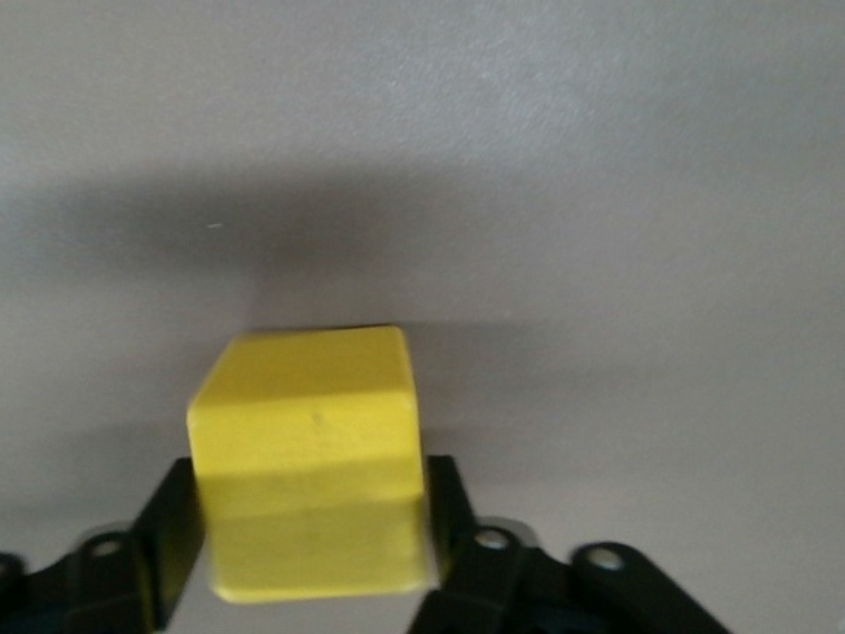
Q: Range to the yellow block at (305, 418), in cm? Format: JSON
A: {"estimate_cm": 13.0}
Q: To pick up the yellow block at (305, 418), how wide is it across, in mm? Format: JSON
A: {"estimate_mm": 50}
